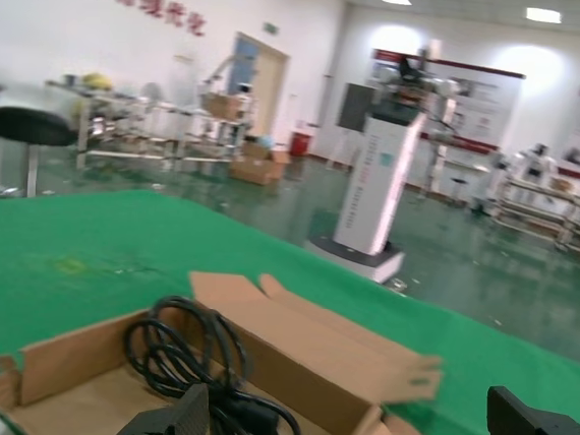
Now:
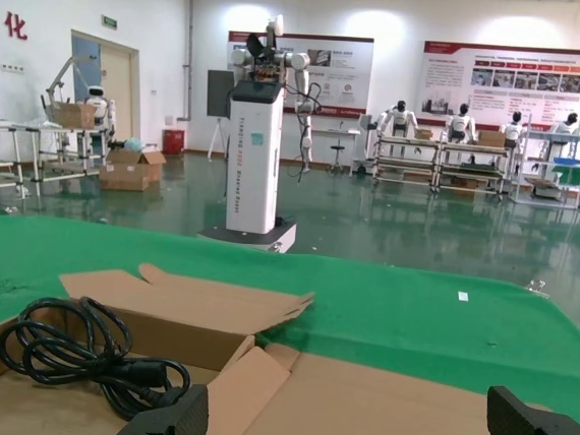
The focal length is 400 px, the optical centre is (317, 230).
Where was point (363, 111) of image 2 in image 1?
[495, 148]
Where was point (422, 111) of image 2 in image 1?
[564, 159]
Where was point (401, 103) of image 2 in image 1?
[541, 147]
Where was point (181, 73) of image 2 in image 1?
[321, 82]
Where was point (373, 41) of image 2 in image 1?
[525, 77]
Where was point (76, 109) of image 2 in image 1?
[224, 101]
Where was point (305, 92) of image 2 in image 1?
[445, 121]
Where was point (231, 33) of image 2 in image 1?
[377, 50]
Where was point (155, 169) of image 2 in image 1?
[278, 167]
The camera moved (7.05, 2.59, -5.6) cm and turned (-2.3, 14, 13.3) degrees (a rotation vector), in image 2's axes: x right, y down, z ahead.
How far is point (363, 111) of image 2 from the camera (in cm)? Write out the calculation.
In image 1: (495, 148)
Lens distortion: small
Without the rotation = (495, 148) rotated by (2.3, -14, -13.3) degrees = (366, 112)
Shift in x = 366 - 363 = 3 px, too small to triangulate
Estimated depth ~ 641.7 cm
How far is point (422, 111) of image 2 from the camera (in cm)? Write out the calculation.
In image 1: (564, 159)
Lens distortion: small
Without the rotation = (564, 159) rotated by (2.3, -14, -13.3) degrees = (425, 111)
Shift in x = 425 - 422 = 3 px, too small to triangulate
Estimated depth ~ 633.3 cm
